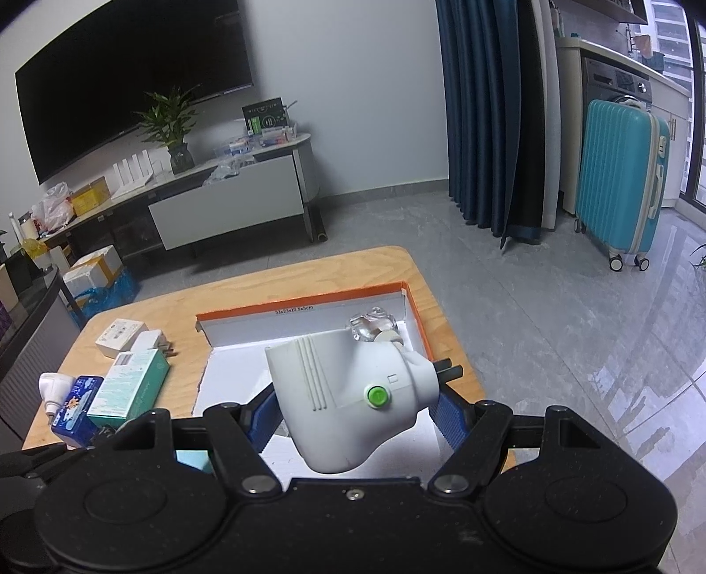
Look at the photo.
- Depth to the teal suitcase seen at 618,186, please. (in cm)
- 81 cm
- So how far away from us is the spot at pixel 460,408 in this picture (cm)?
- 10 cm
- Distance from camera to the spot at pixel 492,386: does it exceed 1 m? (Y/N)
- N
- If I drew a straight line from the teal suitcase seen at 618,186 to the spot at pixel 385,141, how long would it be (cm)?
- 109 cm
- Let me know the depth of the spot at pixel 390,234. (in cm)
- 134 cm
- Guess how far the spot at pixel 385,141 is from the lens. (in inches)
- 58 in
